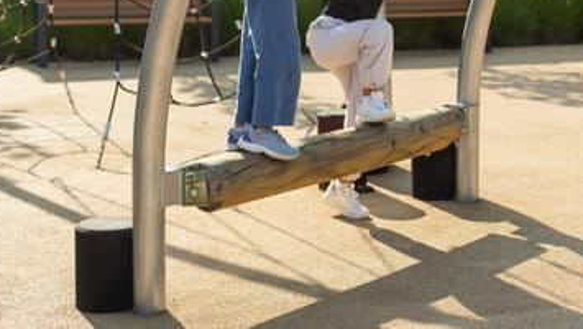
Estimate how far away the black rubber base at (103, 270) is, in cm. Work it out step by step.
Opposite edges: (103, 216), (103, 313)
Physical size ≈ 30.4 cm
Size in pixels = 313 − 216 = 97 px
Focal length ≈ 1310 px
Distance = focal length × physical size ÷ size in pixels = 1310 × 30.4 ÷ 97 = 410.6 cm
